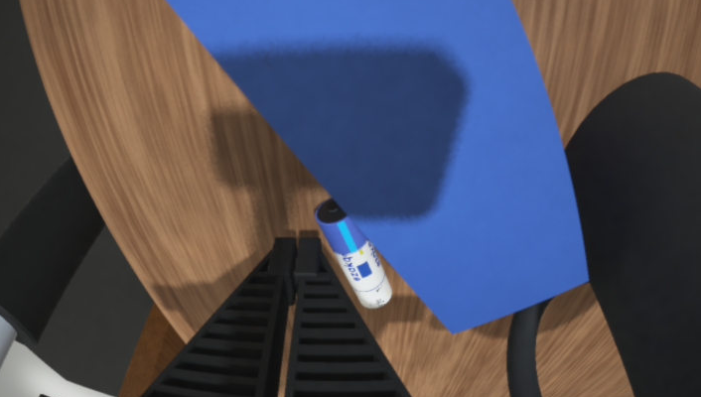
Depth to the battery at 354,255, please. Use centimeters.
12.3 cm
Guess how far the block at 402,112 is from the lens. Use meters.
0.050 m
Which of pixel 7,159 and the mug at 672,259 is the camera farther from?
pixel 7,159
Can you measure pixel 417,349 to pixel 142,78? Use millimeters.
191 mm
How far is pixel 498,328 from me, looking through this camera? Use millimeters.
181 mm
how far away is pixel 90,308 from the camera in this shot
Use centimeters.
208.9 cm
